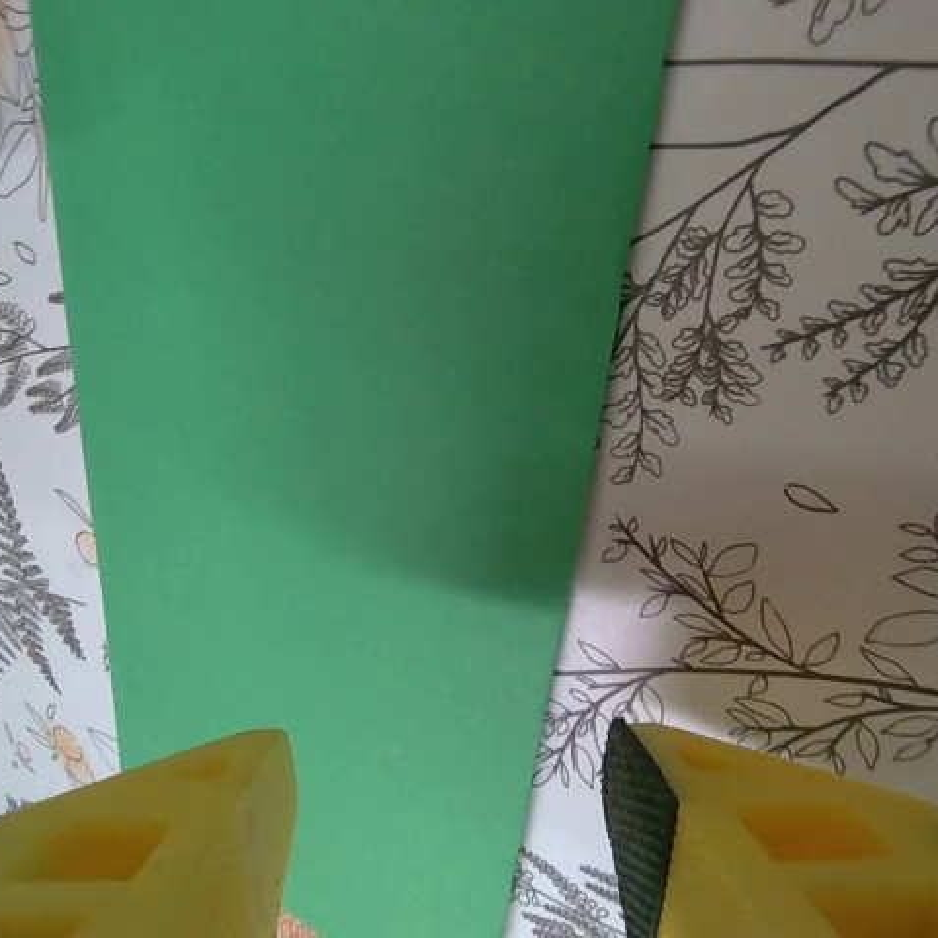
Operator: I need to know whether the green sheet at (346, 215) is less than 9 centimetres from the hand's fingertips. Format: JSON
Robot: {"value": true}
